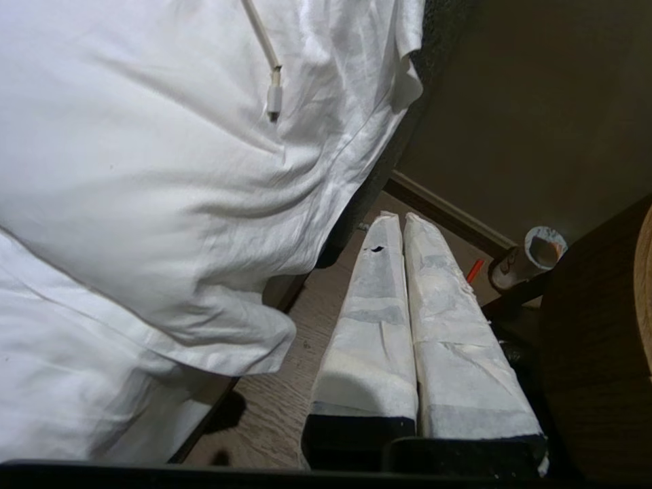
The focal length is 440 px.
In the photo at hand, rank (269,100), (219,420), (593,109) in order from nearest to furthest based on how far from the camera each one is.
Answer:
1. (269,100)
2. (593,109)
3. (219,420)

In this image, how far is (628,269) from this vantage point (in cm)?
37.5

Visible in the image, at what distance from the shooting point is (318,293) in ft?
3.124

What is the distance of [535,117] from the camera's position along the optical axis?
0.689 metres

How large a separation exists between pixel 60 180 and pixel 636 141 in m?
0.726

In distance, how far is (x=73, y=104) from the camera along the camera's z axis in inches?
11.62

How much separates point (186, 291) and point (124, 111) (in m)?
0.126

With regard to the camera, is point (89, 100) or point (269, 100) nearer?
point (89, 100)

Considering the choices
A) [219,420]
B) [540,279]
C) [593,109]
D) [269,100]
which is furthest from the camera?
[219,420]

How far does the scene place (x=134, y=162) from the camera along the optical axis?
299mm

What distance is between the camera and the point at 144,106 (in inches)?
12.11

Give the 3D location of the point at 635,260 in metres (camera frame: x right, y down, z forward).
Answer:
(0.279, 0.014, 0.372)

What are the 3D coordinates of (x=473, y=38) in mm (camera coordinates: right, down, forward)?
(221, -305, 639)

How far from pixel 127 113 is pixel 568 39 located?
1.823ft

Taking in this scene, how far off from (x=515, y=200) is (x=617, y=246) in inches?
18.98

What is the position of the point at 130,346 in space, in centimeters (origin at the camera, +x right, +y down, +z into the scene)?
(-14.1, 7.4, 33.2)

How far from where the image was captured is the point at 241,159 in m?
0.334

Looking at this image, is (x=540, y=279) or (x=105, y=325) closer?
(x=105, y=325)

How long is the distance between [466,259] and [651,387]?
697mm

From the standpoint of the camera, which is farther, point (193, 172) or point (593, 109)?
point (593, 109)

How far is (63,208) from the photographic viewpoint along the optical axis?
0.968ft

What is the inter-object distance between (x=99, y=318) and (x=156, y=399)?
0.335 feet

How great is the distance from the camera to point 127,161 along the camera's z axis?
0.977ft
